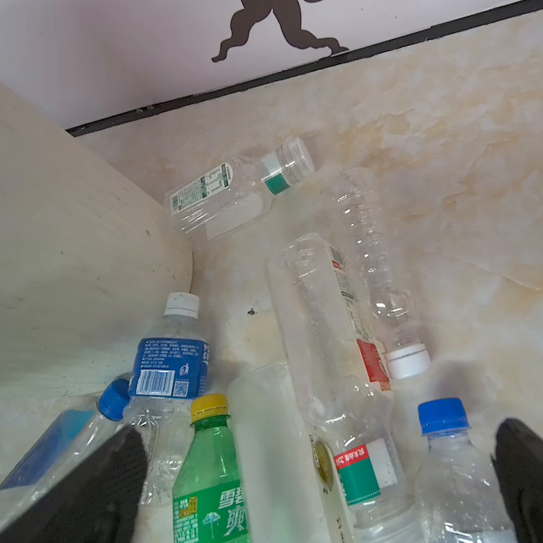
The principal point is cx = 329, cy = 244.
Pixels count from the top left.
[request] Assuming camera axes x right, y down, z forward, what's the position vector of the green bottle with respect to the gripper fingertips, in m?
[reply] -0.075, 0.118, 0.163
